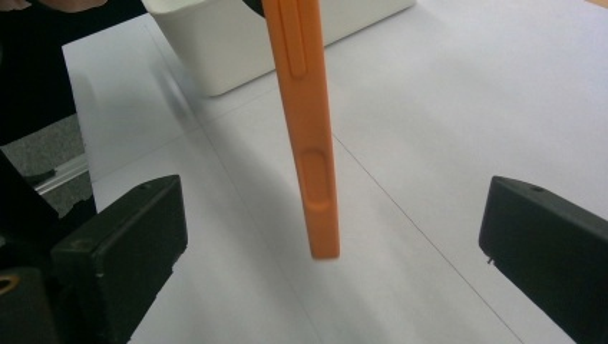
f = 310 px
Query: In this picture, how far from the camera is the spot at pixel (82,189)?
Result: 120.5cm
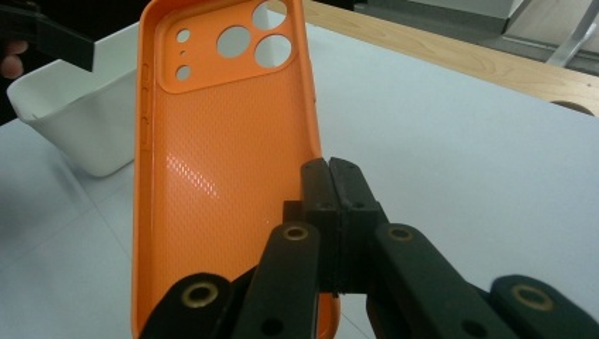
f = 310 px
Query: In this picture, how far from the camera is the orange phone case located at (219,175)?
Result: 12.0cm
